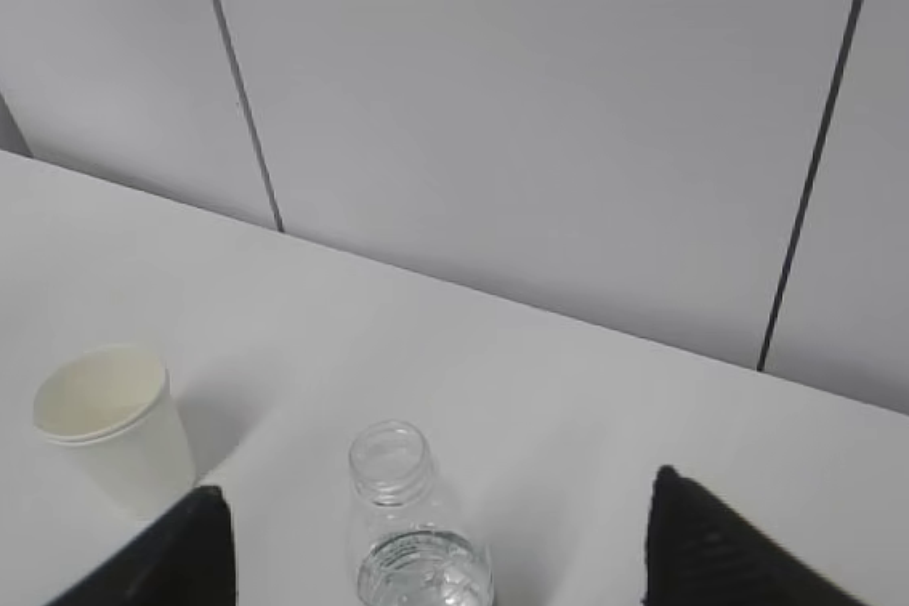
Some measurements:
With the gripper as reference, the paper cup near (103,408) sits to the left.
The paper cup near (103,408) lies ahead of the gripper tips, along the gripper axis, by 323mm.
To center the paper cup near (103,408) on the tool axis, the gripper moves 196mm to the left and 151mm down.
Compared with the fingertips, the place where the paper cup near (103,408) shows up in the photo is higher.
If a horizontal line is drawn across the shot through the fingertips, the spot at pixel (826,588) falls below it.
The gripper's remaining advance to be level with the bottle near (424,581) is 146mm.
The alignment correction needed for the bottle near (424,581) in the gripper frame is 4mm to the left and 136mm down.
